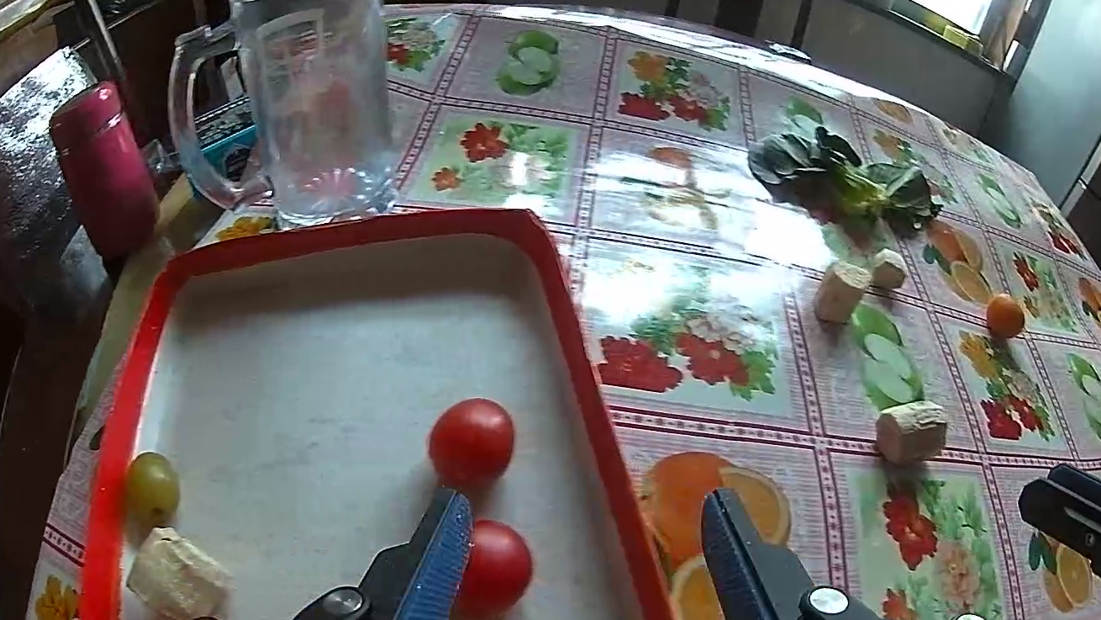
Q1. If the robot picked up the red tomato at (472, 435), would it need to carry it left or right to reach the green grape?
A1. left

Q2. Is the red tomato at (472, 435) thinner than 13 millimeters in width? Reply YES or NO.
A2. NO

Q3. Answer right or left: where is the green grape relative to the beige chunk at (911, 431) in the photo?
A3. left

Q4. Across the image, toward the beige chunk, which way does the red-rimmed tray at (290, 366) need to go? Left or right?
A4. right

Q5. Which way, up or down in the image, would the green grape have to slide to end up at the red-rimmed tray at (290, 366)?
A5. up

